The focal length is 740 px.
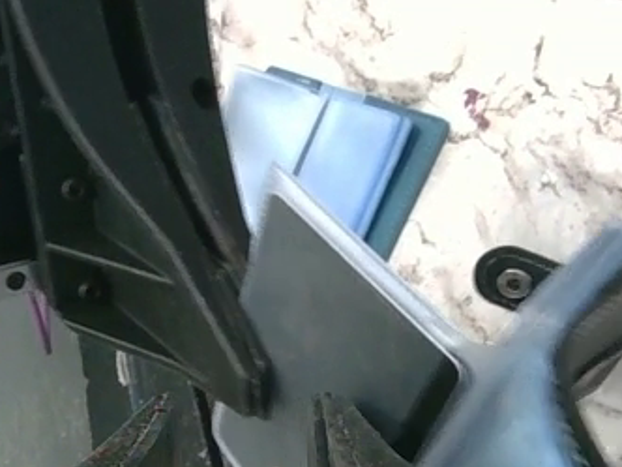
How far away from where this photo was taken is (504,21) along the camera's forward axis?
0.33 meters

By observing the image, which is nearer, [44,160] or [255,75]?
[44,160]

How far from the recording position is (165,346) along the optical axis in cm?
19.1

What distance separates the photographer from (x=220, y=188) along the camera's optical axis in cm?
18.4

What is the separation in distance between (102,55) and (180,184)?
36mm

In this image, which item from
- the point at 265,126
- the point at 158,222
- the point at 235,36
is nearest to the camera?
the point at 158,222

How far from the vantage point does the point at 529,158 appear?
0.987 ft

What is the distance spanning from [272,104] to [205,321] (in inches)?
10.39

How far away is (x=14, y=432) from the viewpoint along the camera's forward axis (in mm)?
644

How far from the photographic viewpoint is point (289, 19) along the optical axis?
46.9 centimetres

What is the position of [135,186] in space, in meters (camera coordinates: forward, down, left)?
(0.176, -0.011, 0.042)

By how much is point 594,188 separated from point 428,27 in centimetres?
13.4

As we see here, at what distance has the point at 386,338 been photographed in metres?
0.13

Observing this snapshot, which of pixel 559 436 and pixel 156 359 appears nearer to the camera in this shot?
pixel 559 436

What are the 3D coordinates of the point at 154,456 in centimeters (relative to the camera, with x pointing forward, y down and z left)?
(11.2, 3.5, 2.5)

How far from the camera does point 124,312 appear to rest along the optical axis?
0.21 metres

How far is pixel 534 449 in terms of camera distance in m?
0.12

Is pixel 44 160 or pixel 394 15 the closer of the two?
pixel 44 160

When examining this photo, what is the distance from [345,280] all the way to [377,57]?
10.80 inches

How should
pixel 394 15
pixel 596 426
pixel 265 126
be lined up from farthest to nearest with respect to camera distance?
1. pixel 265 126
2. pixel 394 15
3. pixel 596 426

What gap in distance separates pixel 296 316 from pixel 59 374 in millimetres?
499

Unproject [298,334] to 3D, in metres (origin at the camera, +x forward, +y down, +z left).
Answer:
(0.154, 0.021, 0.003)

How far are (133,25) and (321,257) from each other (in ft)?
0.29
